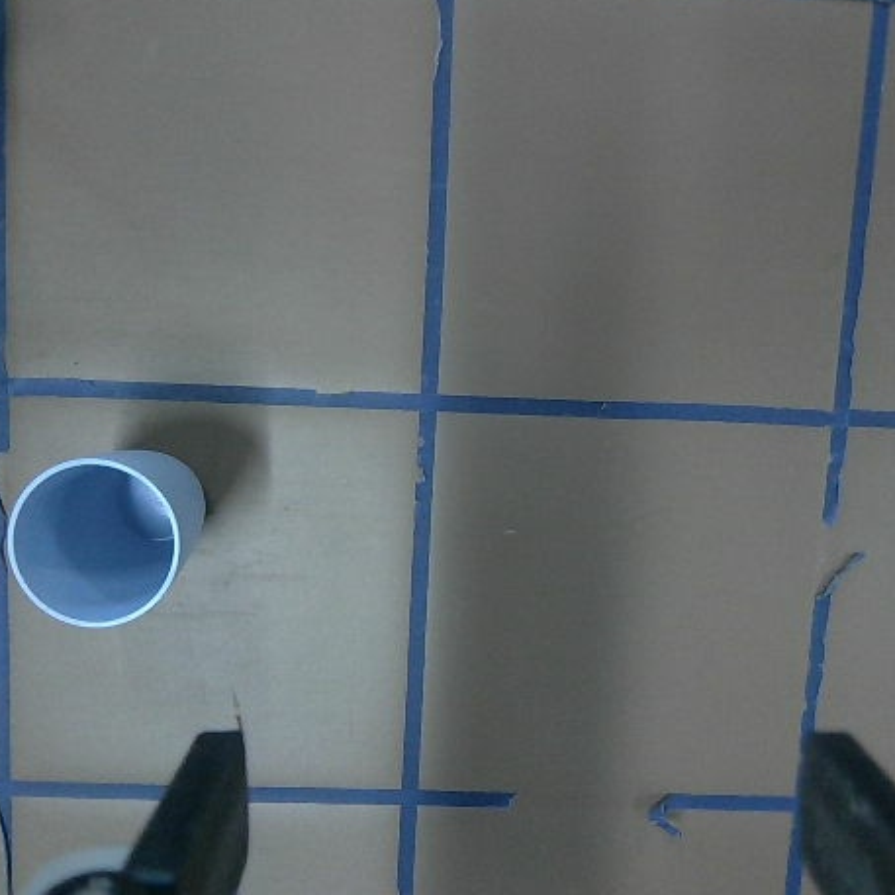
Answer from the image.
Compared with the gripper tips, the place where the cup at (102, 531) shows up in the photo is higher.
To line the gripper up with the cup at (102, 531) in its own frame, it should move 20.2 centimeters left and 3.6 centimeters down.
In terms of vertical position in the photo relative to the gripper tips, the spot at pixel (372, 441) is further up.
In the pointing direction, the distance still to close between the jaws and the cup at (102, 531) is 33.9 centimeters.
